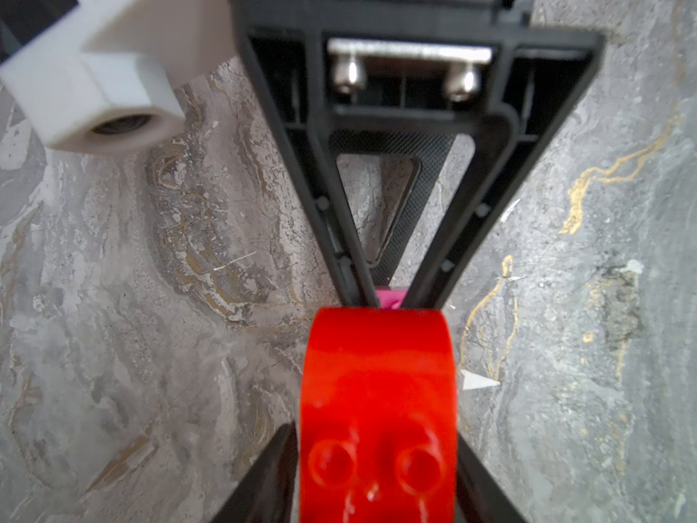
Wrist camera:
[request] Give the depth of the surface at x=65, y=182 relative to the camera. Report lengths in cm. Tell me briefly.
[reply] Roughly 18.0 centimeters from the viewpoint.
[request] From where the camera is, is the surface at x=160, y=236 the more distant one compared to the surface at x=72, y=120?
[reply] yep
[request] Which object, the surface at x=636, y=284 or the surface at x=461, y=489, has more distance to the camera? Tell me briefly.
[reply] The surface at x=636, y=284 is the farther one.
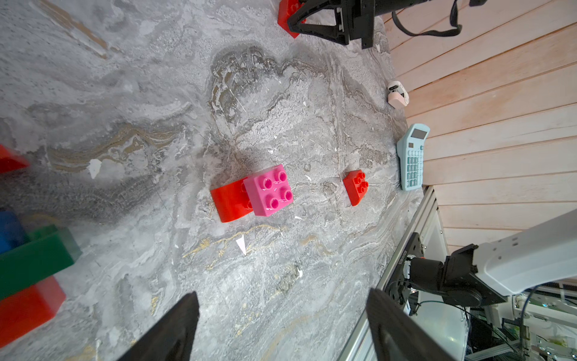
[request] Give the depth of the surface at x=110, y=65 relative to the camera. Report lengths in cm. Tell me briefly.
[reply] Roughly 15.2 centimeters from the viewpoint.
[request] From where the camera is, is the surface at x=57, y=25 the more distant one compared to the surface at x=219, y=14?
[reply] nope
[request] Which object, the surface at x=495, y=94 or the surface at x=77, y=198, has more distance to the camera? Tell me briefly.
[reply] The surface at x=495, y=94 is the farther one.
